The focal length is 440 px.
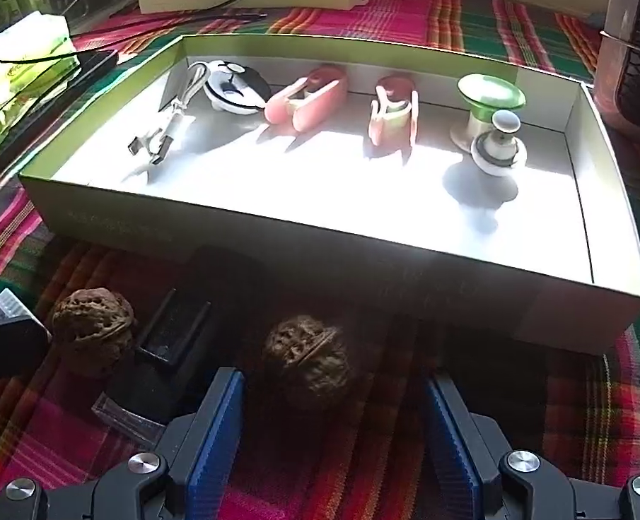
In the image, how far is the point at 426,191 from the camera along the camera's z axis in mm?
186

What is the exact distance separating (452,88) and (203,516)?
228 mm

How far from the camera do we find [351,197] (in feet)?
0.607

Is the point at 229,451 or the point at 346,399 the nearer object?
the point at 229,451

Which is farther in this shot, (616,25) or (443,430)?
(616,25)

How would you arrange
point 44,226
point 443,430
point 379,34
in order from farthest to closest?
point 379,34
point 44,226
point 443,430

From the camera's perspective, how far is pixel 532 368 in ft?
0.425

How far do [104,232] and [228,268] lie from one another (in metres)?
0.064

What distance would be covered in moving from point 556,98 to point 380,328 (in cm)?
16.7

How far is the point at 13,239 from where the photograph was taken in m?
0.184

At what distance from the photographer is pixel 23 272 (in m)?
0.168

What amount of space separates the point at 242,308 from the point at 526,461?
0.095m

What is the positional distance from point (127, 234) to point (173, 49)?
146 mm

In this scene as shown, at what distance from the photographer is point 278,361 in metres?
0.113

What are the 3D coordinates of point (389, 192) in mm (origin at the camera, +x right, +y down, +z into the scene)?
(30, -29, 186)

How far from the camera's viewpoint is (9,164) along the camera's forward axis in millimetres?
231

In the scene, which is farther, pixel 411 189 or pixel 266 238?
pixel 411 189

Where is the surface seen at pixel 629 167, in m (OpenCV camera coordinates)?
(0.178, -0.055, 0.201)

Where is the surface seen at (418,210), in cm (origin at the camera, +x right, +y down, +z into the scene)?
(4.1, -2.1, 17.8)

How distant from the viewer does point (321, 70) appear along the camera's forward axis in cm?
22.8

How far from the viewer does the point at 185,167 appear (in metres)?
0.204

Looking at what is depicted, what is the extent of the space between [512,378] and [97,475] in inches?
5.39

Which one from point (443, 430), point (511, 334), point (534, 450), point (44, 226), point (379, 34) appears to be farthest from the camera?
point (379, 34)
